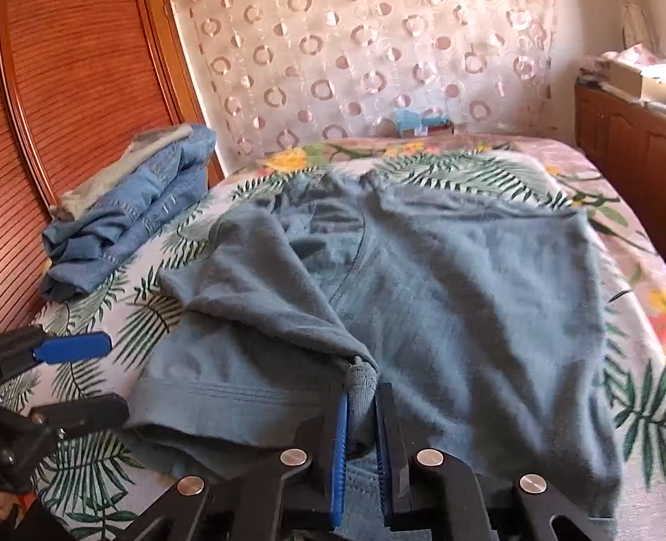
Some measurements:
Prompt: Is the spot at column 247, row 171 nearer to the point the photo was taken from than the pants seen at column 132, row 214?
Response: no

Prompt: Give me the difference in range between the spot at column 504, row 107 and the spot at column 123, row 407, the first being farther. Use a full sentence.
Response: Measured from the camera, the spot at column 504, row 107 sits behind the spot at column 123, row 407 by 150.7 centimetres.

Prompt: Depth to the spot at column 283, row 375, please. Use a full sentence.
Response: The estimated depth of the spot at column 283, row 375 from the camera is 14.4 centimetres.

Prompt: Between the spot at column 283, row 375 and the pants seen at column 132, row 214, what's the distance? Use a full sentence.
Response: In the real scene, the spot at column 283, row 375 and the pants seen at column 132, row 214 are separated by 35.4 centimetres, point to point.

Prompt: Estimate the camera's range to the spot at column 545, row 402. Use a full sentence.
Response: The z-distance from the camera to the spot at column 545, row 402 is 9.8 centimetres.

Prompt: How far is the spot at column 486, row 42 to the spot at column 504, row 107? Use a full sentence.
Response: The actual distance between the spot at column 486, row 42 and the spot at column 504, row 107 is close to 42.4 centimetres.

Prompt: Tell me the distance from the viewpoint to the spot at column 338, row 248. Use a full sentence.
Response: The distance from the camera to the spot at column 338, row 248 is 22.2 centimetres.

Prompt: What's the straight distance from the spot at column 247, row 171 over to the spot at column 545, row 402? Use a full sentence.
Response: Going straight from the spot at column 247, row 171 to the spot at column 545, row 402 covers 143.2 centimetres.

